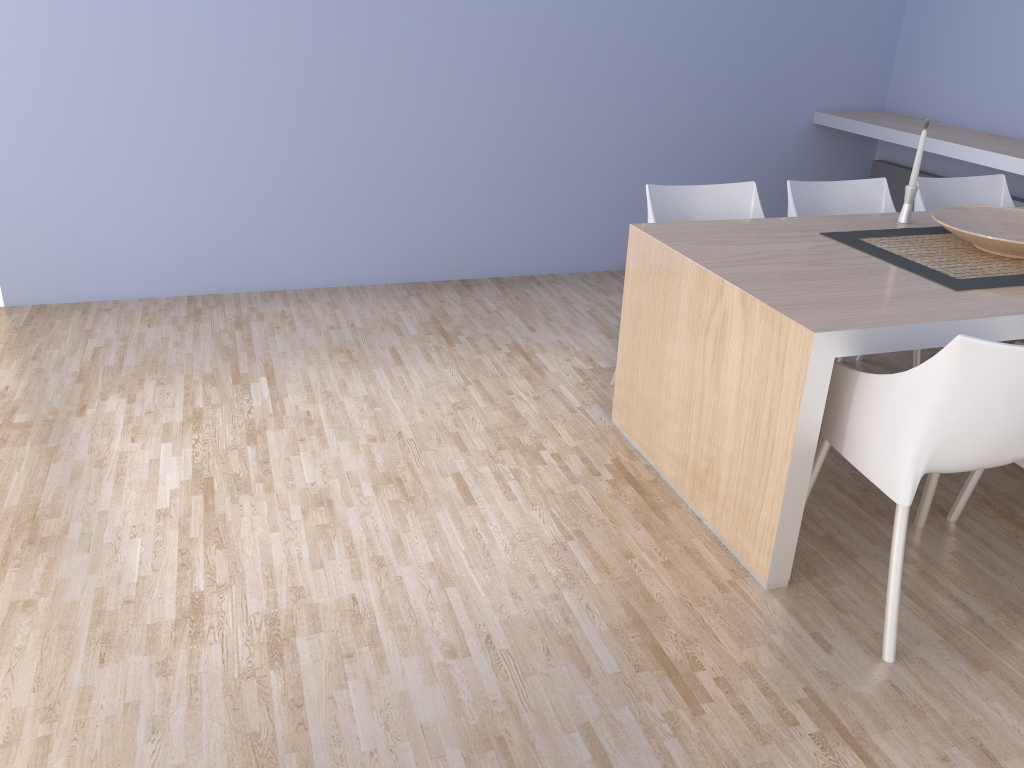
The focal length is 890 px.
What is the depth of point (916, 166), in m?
2.958
